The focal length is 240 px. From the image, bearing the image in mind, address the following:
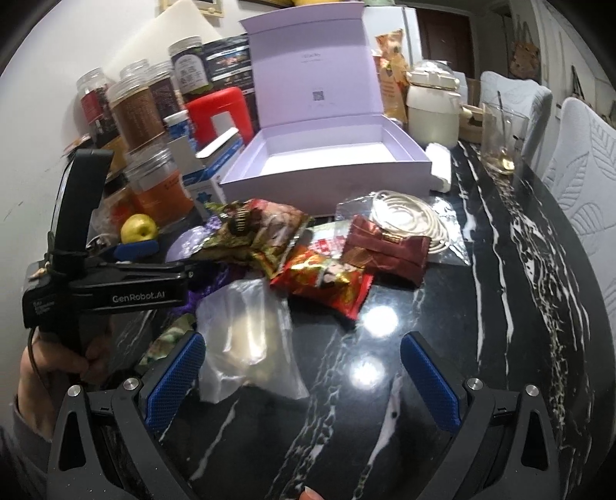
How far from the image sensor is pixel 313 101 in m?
0.345

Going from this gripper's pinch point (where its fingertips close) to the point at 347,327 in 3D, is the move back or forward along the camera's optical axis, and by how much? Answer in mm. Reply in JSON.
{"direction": "forward", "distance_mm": 31}

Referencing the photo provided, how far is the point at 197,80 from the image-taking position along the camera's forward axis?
26.3cm

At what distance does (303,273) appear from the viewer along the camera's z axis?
0.157m

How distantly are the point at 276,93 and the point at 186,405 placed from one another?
459mm

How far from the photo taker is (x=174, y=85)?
230mm

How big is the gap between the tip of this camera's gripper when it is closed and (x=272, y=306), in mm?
33

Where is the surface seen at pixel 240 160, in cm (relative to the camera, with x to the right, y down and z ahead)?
(-8.1, -13.1, 27.8)

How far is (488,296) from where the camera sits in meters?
0.148

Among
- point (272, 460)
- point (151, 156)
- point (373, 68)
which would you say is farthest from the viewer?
point (373, 68)

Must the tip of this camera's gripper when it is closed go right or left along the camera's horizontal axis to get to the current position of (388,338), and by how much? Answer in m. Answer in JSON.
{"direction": "right", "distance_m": 0.057}

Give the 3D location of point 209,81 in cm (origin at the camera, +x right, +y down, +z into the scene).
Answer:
(-15.1, -29.2, 27.7)

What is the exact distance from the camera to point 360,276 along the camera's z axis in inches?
6.57

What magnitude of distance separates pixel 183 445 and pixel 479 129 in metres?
0.634

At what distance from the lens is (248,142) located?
13.83 inches

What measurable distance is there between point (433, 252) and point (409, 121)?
0.301 metres

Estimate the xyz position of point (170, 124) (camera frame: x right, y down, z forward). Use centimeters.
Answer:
(-17.7, -18.5, 24.1)

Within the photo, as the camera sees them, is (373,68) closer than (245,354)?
No

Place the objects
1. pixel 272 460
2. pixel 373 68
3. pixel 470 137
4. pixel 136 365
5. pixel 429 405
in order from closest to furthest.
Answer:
pixel 429 405 < pixel 272 460 < pixel 136 365 < pixel 373 68 < pixel 470 137

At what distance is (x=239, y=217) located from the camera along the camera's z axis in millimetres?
162

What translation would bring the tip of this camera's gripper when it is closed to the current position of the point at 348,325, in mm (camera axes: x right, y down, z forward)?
(31, 8, 32)

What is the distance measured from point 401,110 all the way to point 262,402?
0.461 metres

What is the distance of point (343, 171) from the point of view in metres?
0.211

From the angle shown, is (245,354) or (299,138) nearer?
(245,354)

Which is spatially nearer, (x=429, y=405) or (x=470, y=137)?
(x=429, y=405)

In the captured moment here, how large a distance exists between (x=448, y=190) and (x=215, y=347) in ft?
0.973

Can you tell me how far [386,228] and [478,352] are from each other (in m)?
0.127
